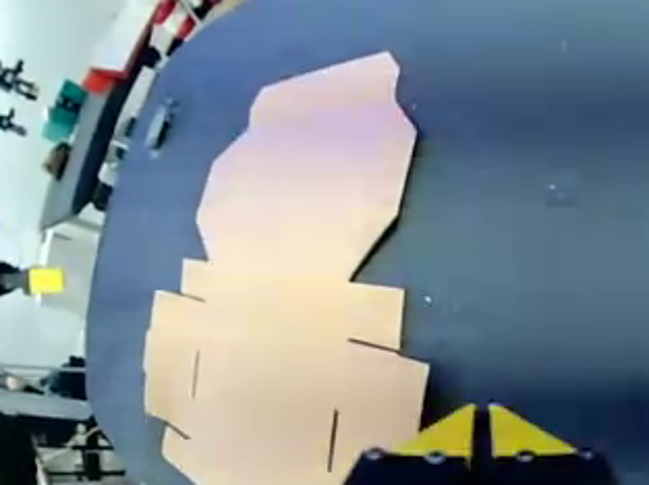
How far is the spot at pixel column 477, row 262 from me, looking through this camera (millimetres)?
about 230 millimetres
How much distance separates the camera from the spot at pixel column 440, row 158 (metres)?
about 0.267 metres
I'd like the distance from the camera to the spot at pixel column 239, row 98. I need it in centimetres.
about 49.6 centimetres
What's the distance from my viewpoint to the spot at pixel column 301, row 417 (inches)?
about 11.7 inches
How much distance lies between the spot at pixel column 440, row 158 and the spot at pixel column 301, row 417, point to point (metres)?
about 0.203 metres
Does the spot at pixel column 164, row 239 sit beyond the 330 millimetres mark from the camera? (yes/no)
yes
